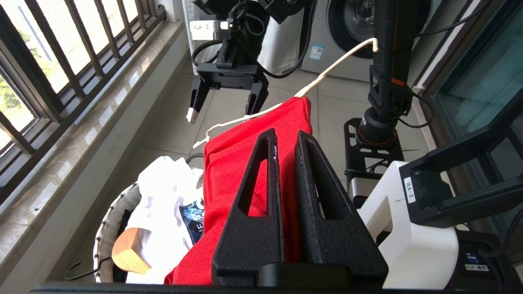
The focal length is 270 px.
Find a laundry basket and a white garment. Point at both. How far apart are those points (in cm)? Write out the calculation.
Laundry basket: at (126, 201), depth ≈ 71.9 cm
White garment: at (171, 193), depth ≈ 70.3 cm
Offset across the image ≈ 13.3 cm
Depth offset = 71.9 − 70.3 = 1.6 cm
Distance = √(offset across the image² + depth offset²) = √(13.3² + 1.6²) = 13.4 cm
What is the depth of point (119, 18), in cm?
111.1
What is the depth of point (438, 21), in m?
1.398
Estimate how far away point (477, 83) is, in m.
1.454
